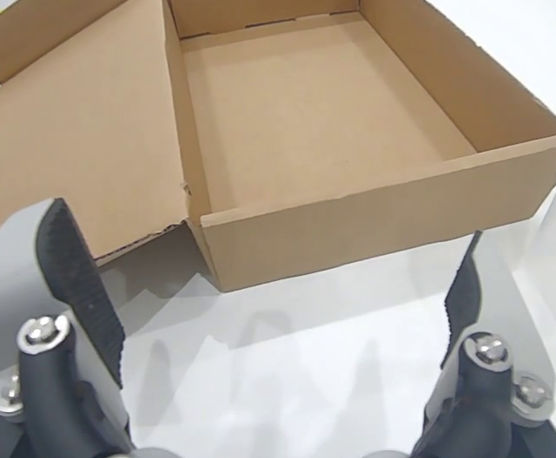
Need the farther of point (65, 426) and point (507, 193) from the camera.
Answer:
Point (507, 193).
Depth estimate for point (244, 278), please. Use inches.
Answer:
10.0 inches.
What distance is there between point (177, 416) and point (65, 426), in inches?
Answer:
6.3 inches.
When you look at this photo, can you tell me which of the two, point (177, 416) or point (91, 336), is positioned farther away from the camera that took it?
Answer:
Point (177, 416).
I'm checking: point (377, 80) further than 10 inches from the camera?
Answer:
Yes.
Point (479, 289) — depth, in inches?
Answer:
4.1 inches.
